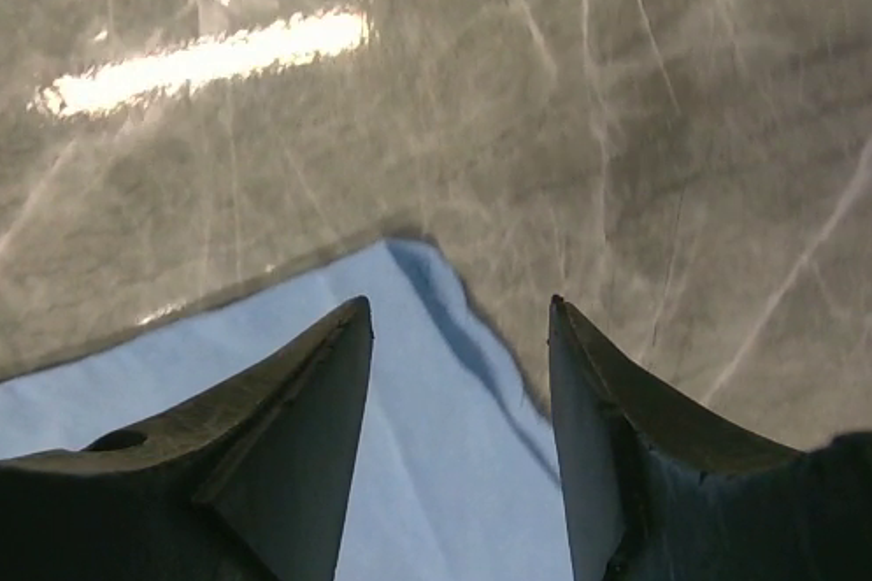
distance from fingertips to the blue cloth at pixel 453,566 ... 0.12 m
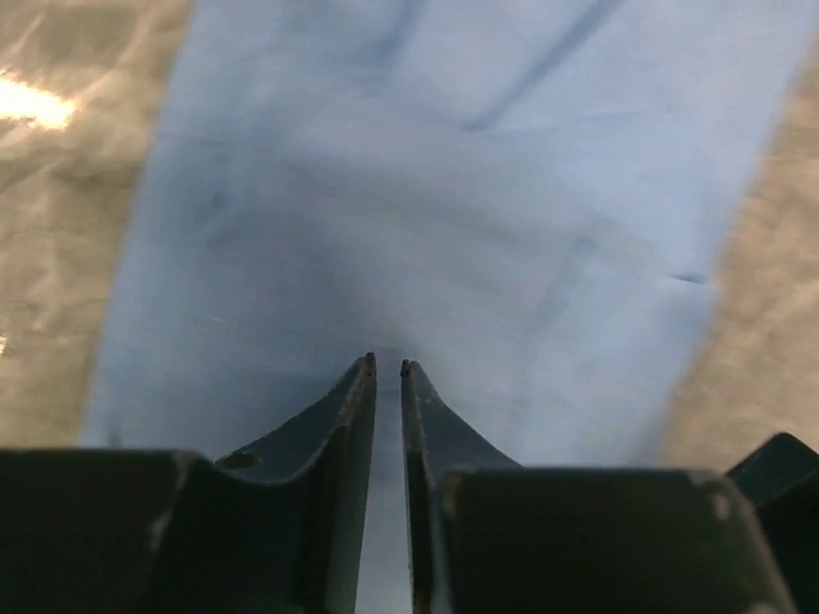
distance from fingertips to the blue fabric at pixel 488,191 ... 0.08 m
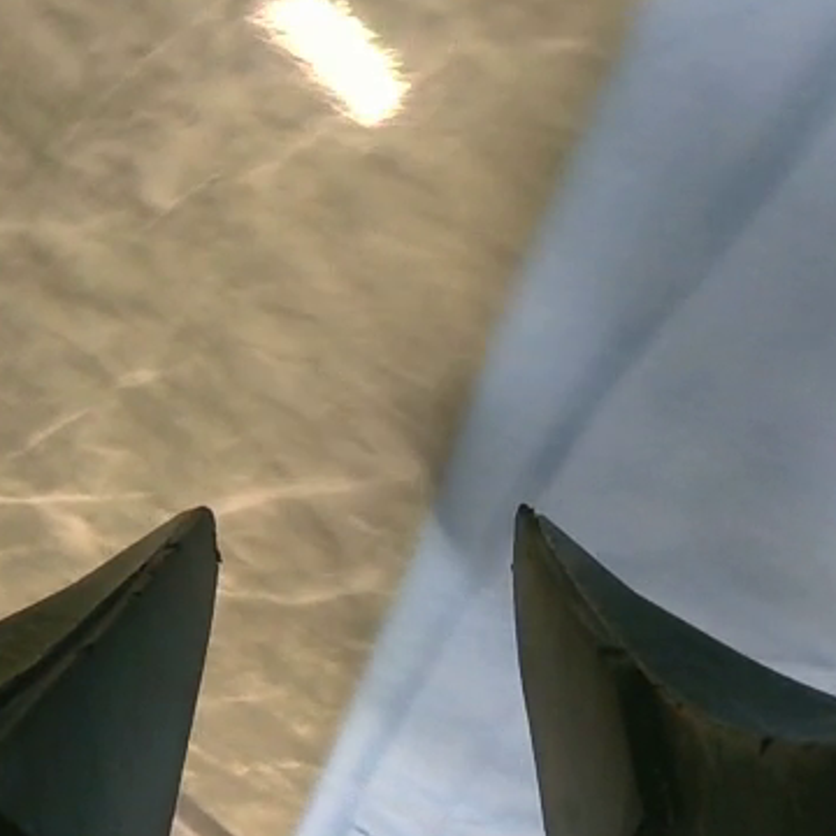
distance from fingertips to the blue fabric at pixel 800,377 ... 0.09 m
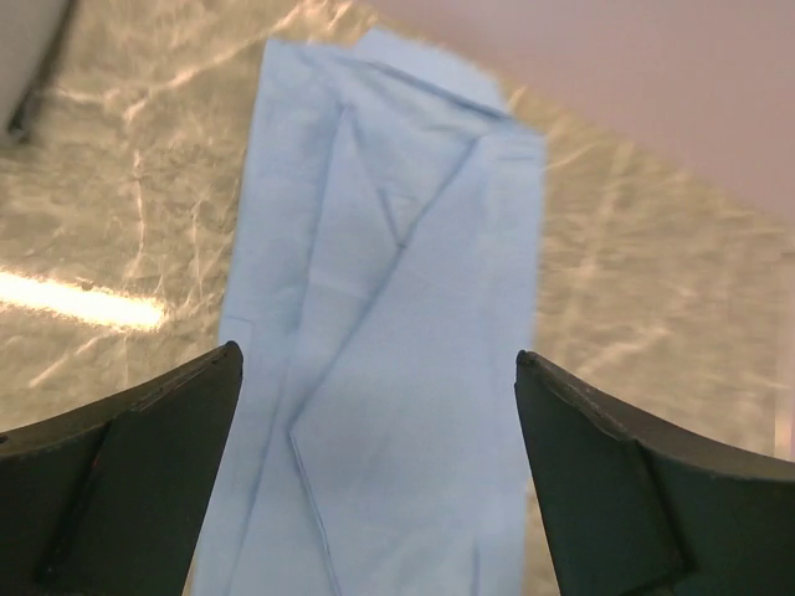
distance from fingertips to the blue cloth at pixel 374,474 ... 0.24 m
